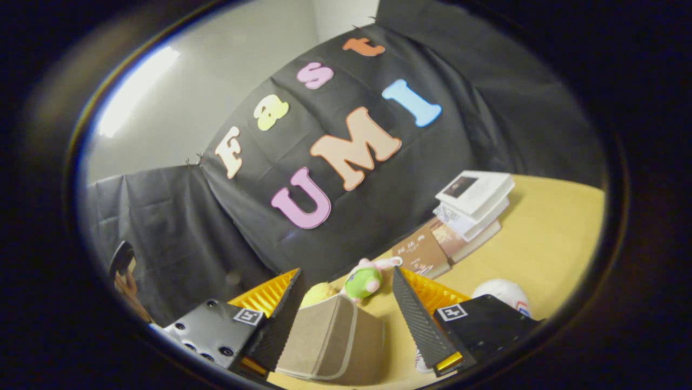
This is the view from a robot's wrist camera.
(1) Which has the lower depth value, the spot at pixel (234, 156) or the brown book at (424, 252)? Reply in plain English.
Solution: Closer: the brown book at (424, 252)
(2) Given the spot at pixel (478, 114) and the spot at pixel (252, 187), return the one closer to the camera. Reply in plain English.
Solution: It looks like the spot at pixel (478, 114) is nearer.
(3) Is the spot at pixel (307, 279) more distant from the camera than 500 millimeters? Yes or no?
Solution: Yes.
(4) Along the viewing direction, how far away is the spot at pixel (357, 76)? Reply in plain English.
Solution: It's 745 millimeters away.
